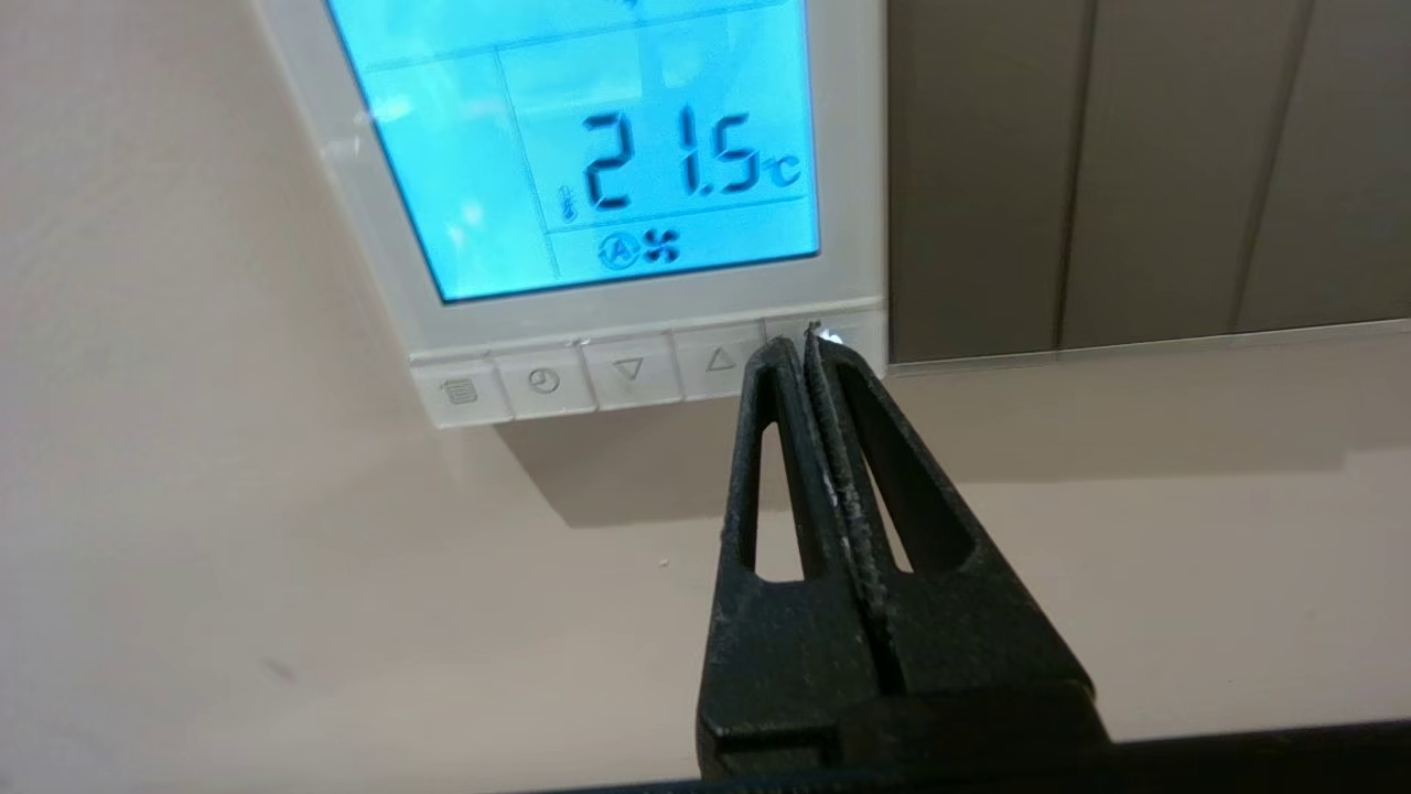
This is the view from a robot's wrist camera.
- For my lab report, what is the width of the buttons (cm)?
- 1.6 centimeters
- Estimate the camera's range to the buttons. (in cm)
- 13.1 centimeters
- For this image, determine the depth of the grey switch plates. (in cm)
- 11.1 centimeters
